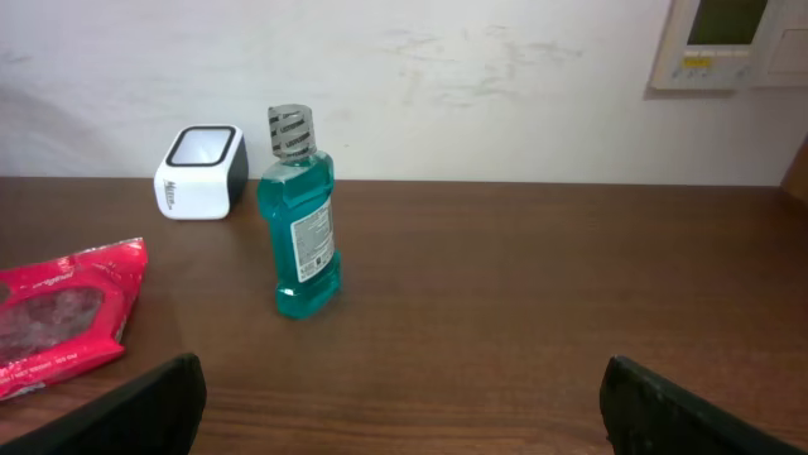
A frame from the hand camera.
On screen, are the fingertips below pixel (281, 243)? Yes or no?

Yes

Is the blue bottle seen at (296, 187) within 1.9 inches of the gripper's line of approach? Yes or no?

No

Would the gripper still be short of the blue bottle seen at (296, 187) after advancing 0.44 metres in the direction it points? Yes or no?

No

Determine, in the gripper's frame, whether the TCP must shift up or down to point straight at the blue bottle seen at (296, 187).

Down

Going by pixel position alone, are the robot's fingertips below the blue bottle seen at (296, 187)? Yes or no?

Yes

